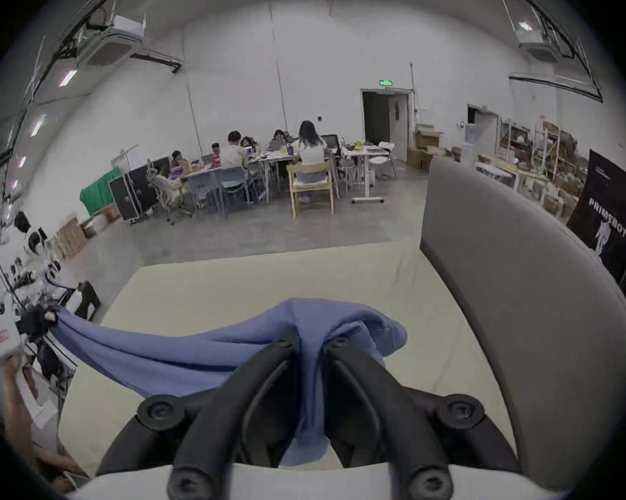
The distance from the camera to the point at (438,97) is 13.2 ft.
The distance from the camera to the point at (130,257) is 7.8 ft.
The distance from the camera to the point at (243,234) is 8.0 ft.
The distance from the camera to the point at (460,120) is 14.3 ft.
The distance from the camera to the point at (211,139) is 15.2 ft.
